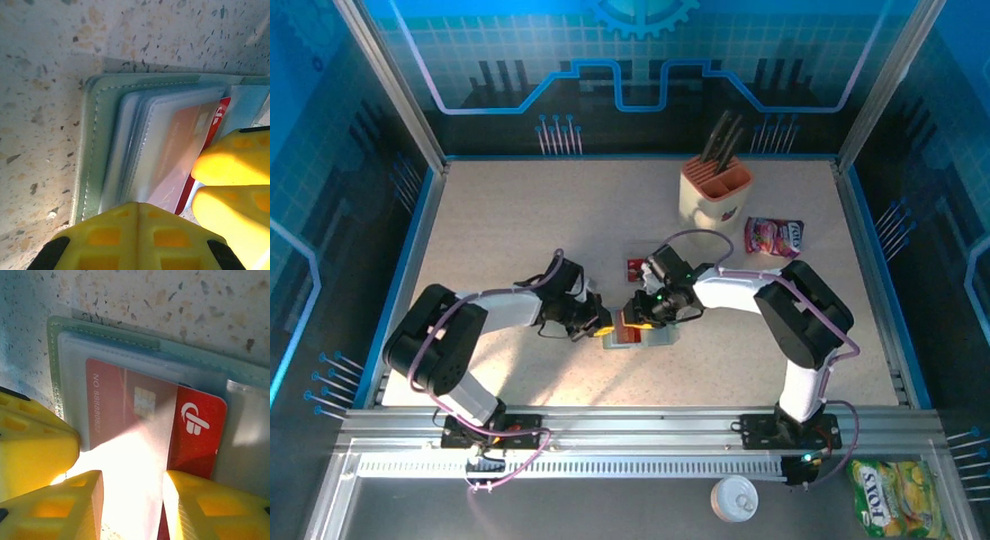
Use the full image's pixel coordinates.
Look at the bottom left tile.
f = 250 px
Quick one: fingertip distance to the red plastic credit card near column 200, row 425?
0.035 m
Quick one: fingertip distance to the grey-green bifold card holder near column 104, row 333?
0.059 m
